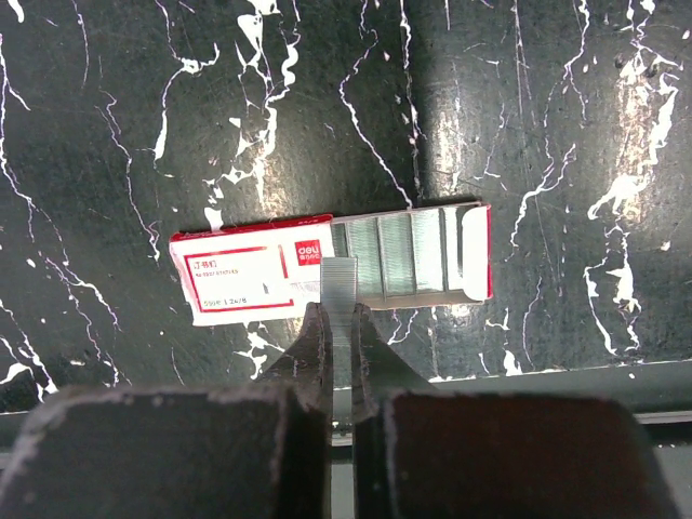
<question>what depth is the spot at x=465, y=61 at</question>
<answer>The camera is separated from the spot at x=465, y=61 by 149 millimeters.</answer>
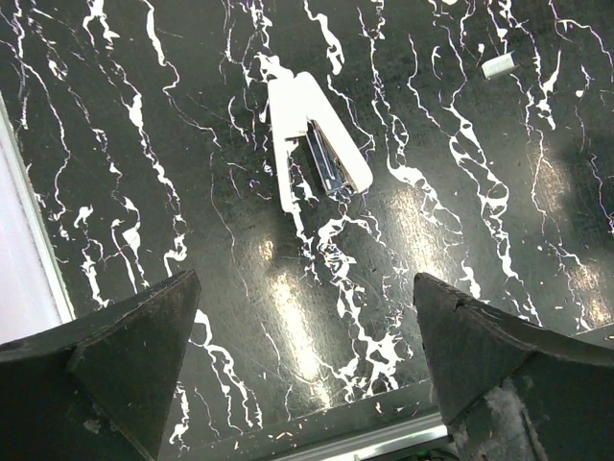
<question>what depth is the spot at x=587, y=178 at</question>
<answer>The camera is separated from the spot at x=587, y=178 by 314 millimeters.</answer>
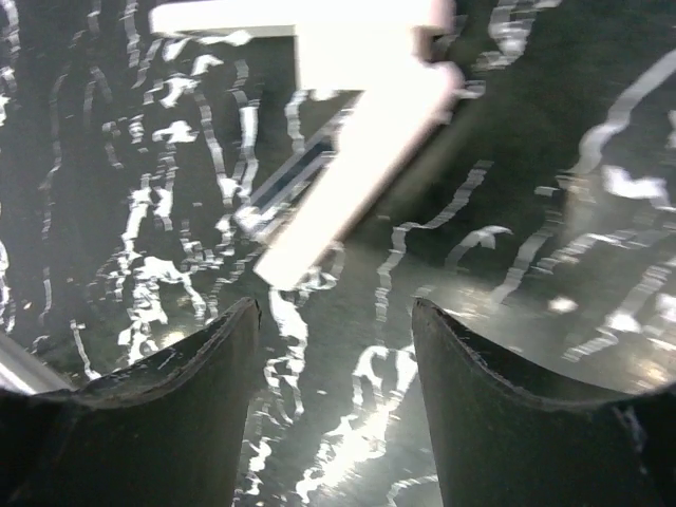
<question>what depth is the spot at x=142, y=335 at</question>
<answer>The camera is separated from the spot at x=142, y=335 by 255 millimeters.</answer>
